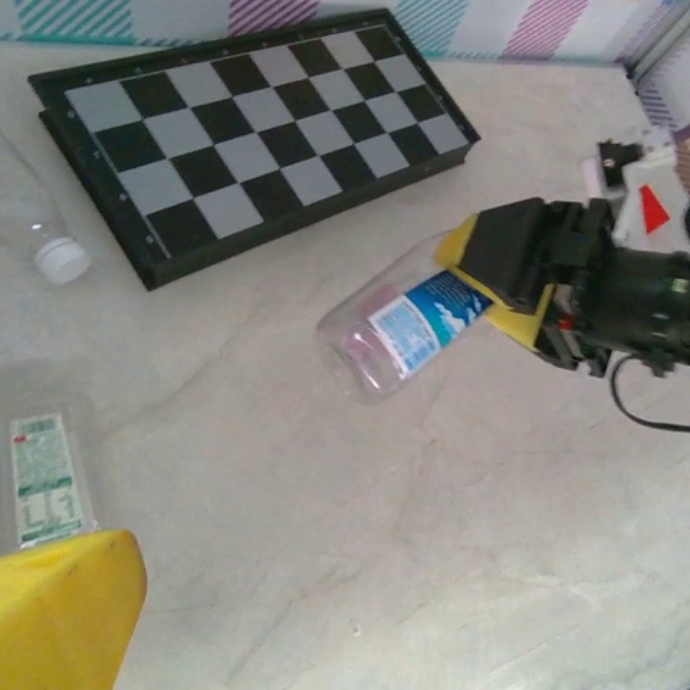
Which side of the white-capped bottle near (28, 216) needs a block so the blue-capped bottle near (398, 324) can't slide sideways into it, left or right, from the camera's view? right
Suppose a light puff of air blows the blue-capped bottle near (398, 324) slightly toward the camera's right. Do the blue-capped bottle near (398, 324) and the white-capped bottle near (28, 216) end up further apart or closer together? further apart
